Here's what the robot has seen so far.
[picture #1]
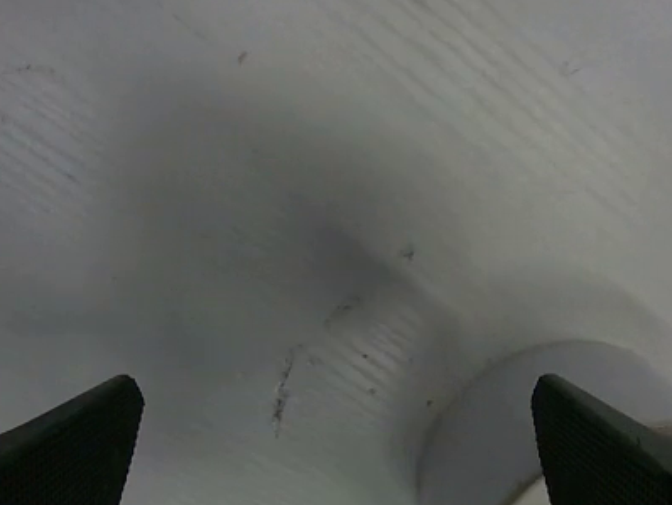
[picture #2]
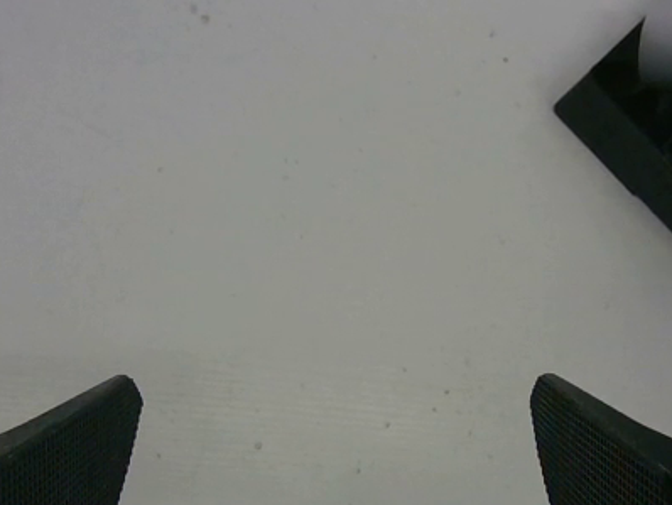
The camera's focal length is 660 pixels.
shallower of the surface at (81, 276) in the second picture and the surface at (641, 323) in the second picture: The surface at (81, 276) in the second picture
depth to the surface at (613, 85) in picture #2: 59.1 cm
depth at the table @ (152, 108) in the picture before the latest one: 15.4 cm
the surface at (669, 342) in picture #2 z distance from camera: 51.8 cm
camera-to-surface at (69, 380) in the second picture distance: 36.7 cm
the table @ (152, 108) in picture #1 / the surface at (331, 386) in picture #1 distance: 8.3 cm
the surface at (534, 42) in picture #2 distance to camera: 60.8 cm
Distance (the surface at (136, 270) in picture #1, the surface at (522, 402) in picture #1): 10.4 cm
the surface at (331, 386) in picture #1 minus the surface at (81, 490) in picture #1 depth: 5.6 cm
